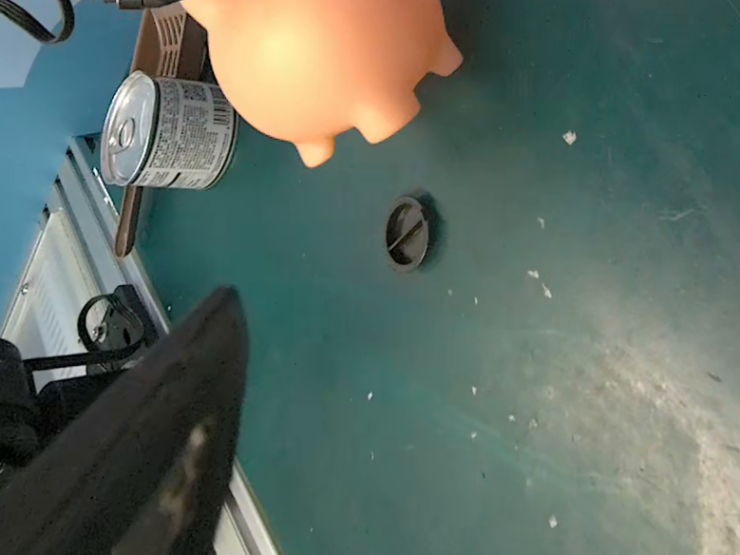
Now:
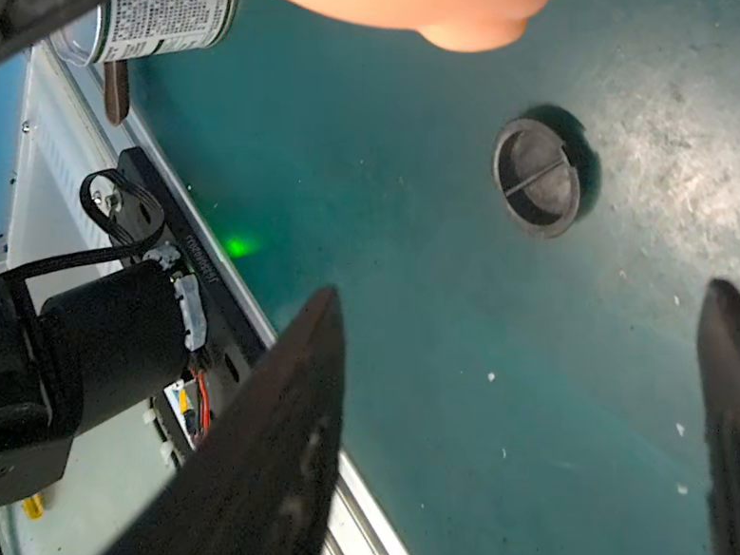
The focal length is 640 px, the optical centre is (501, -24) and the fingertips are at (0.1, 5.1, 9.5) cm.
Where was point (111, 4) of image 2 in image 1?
[156, 138]
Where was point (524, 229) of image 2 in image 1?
[397, 270]
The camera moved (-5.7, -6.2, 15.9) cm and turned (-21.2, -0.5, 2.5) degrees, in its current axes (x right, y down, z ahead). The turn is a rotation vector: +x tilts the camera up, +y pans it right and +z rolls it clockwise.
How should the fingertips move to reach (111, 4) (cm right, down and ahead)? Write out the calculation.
In image 1: (156, 138)
Lens distortion: small, but non-square pixels can throw off triangulation
Depth ≈ 29.1 cm
Right of the camera = (x - centre x) · depth / focal length = (111 - 501) · 29.1 / 640 = -17.7 cm
Down from the camera = (y - centre y) · depth / focal length = (4 - (-24)) · 29.1 / 640 = 1.3 cm
From the fingertips = (right, down, depth) - fingertips = (-17.7, 1.3, 29.1) - (0.1, 5.1, 9.5) = (-17.8, -3.8, 19.6) cm
Between the fingers? no
